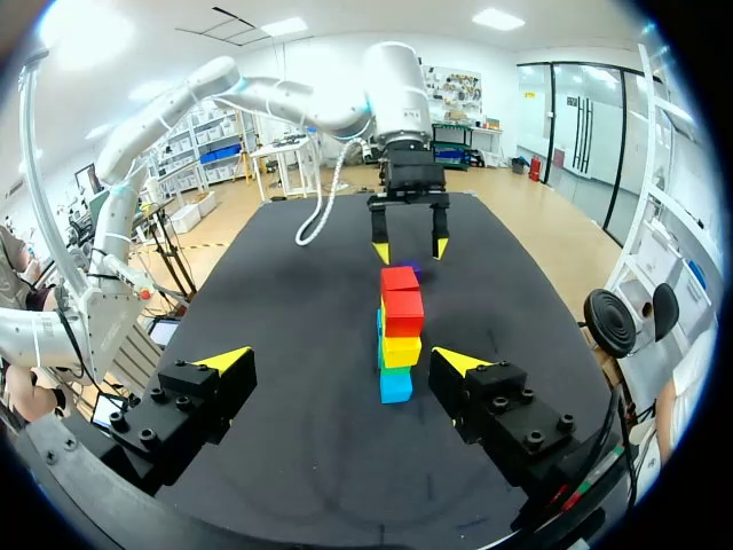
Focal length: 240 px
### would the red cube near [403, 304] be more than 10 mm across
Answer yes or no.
Yes

